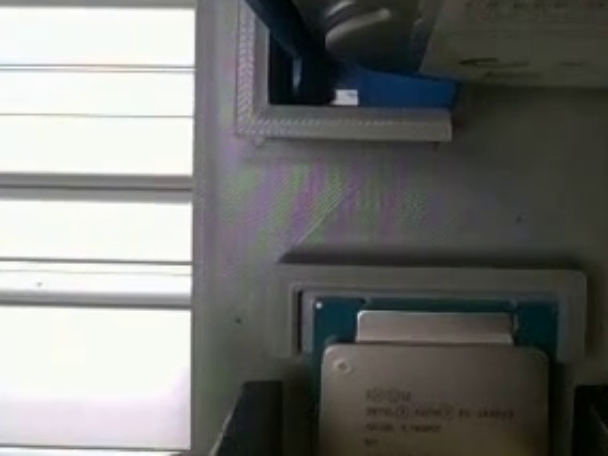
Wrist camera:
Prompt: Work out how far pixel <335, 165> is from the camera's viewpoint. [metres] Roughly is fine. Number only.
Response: 0.16

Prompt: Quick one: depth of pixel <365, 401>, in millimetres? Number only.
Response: 155

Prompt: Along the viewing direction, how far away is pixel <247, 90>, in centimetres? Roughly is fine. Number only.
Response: 13

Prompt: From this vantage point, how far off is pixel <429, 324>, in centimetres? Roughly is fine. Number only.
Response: 15

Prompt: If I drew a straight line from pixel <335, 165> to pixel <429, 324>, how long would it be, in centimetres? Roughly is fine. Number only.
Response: 4

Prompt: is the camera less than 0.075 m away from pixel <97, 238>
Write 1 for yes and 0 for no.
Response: 0

